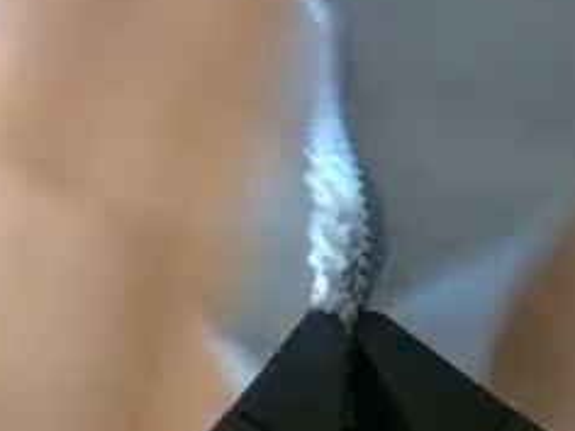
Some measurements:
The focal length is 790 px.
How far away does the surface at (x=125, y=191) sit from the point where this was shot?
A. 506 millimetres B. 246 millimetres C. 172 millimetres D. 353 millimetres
D. 353 millimetres
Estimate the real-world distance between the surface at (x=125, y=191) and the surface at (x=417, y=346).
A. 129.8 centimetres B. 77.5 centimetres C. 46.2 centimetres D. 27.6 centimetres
D. 27.6 centimetres
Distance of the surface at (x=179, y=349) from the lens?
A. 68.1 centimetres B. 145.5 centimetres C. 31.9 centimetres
C. 31.9 centimetres
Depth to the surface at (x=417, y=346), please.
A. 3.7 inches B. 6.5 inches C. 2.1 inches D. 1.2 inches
A. 3.7 inches
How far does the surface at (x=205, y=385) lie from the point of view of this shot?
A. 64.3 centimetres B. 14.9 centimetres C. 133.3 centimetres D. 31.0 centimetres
D. 31.0 centimetres
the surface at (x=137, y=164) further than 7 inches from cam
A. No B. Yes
B. Yes
